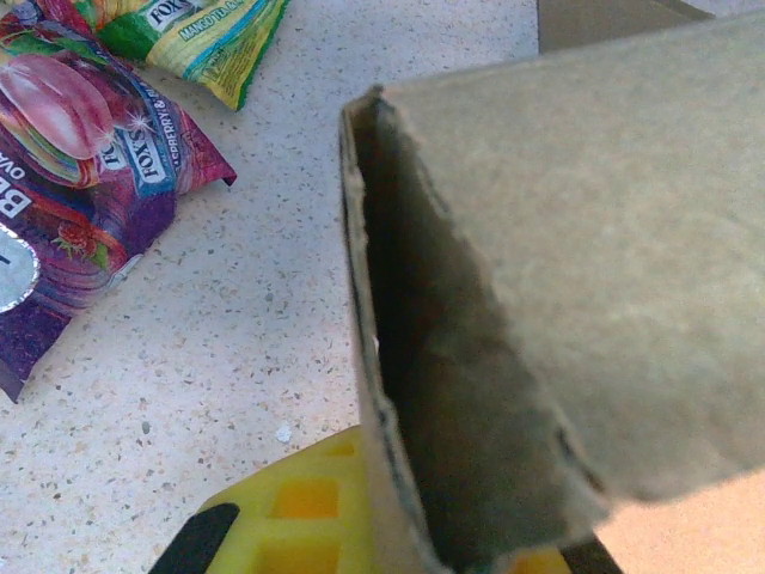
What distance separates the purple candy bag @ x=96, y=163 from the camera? 212 millimetres
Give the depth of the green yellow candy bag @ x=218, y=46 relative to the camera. 249 millimetres
